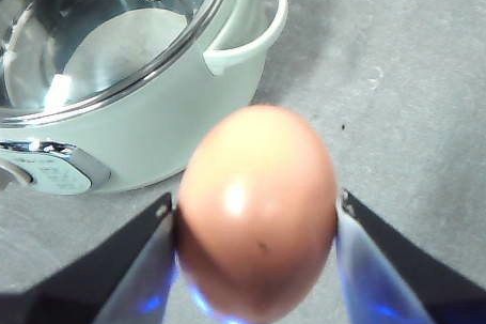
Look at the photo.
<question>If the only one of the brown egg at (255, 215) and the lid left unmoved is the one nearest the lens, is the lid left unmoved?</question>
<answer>no</answer>
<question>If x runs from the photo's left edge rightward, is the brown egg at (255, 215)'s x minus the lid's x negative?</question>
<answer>no</answer>
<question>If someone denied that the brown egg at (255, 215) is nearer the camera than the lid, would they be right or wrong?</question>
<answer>wrong</answer>
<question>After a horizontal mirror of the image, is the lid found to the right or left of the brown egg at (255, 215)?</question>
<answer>right</answer>
